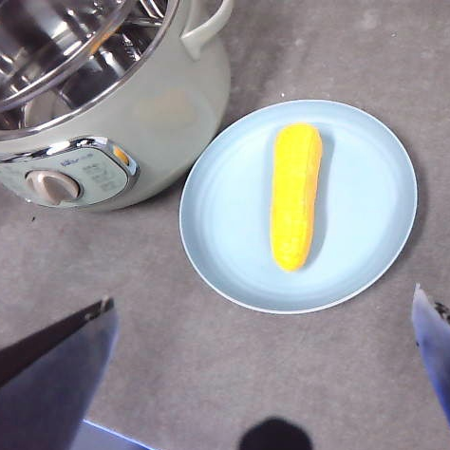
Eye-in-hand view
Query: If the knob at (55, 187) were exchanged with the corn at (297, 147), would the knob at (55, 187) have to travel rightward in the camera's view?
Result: yes
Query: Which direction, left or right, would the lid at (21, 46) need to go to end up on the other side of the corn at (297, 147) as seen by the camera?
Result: right
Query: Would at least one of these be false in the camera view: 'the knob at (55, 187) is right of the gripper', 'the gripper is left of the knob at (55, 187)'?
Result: yes
